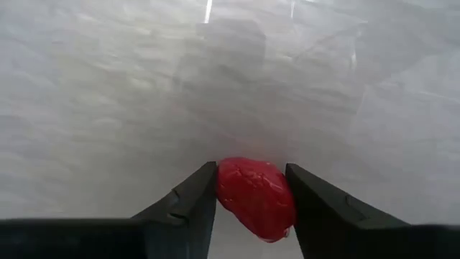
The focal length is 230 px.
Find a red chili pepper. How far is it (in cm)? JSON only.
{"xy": [254, 194], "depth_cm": 8.6}
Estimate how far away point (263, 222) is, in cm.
8.5
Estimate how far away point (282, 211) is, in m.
0.085
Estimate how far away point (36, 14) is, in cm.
8.7
